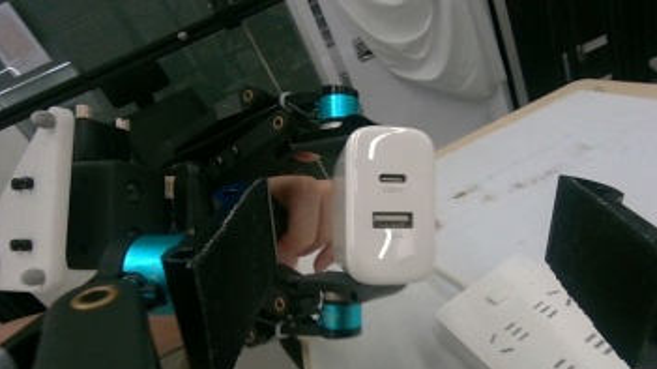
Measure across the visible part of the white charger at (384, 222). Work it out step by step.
Physical span ≈ 4.7 cm
Endpoints: (384, 126), (384, 283)
Span in pixels = 283 − 126 = 157 px
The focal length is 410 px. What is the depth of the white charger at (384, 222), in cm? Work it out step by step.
Depth = focal length × physical span / span in pixels = 410 × 4.7 / 157 = 12.3 cm
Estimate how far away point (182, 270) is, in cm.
6.8
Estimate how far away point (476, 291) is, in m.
0.31
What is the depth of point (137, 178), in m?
0.16
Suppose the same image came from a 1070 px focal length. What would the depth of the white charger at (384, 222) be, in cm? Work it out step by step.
Depth = focal length × physical span / span in pixels = 1070 × 4.7 / 157 = 32.0 cm
